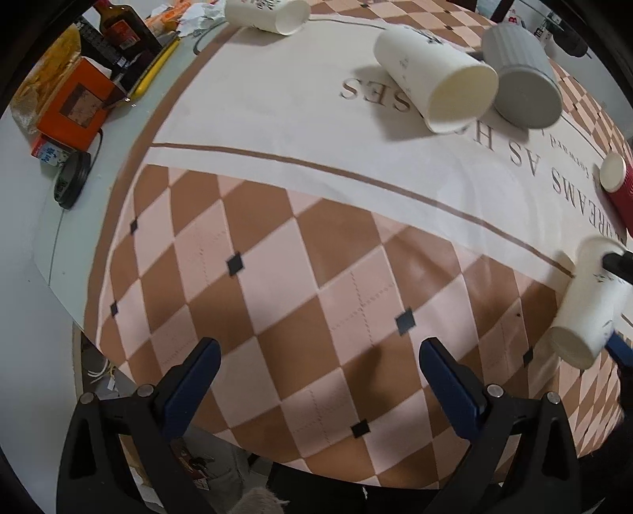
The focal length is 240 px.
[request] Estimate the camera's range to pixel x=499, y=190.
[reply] Estimated at 14.7 cm.
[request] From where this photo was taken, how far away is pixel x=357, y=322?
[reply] That's 15.1 cm.
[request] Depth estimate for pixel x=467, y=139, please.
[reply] Looks like 15.3 cm.
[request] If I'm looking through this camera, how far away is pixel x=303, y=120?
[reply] It's roughly 16.7 cm from the lens.
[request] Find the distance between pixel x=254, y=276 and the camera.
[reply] Pixel x=254, y=276 sits about 16.0 cm away.
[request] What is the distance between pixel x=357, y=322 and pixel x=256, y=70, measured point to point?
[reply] 25.3 cm or so.
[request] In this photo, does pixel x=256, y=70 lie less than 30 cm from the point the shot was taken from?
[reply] yes
